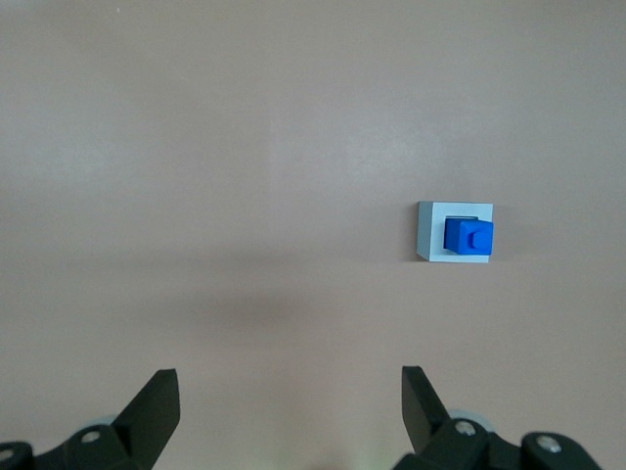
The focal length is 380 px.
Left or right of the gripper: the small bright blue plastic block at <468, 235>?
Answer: Right.
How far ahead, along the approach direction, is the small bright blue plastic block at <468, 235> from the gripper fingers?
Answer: Approximately 35.9 cm.
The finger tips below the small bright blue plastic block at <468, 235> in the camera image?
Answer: Yes.
